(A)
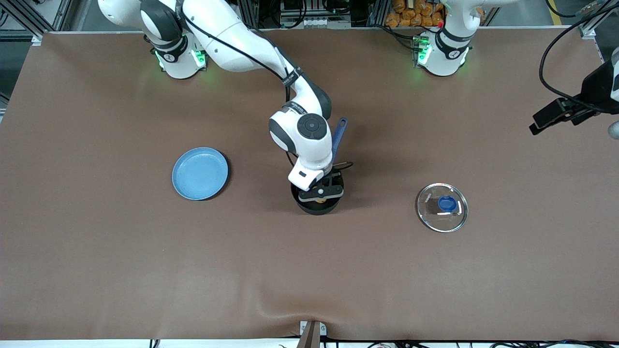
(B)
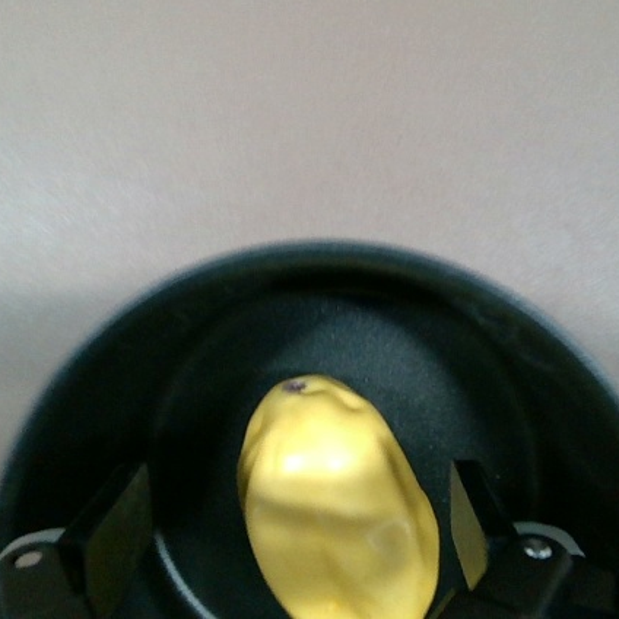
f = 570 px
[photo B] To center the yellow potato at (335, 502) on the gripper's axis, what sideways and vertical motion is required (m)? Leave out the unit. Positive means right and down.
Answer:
+0.01, +0.01
